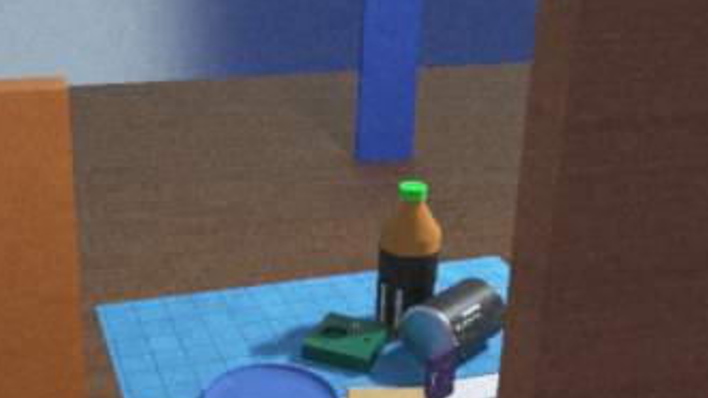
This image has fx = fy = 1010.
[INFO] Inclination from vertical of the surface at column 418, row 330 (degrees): 0
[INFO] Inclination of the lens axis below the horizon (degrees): 22
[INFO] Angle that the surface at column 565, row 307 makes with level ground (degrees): 90
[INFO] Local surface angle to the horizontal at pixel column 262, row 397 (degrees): 0
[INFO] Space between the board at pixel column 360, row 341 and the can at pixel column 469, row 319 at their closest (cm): 2.2
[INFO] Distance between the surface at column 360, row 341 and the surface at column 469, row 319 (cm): 12.4
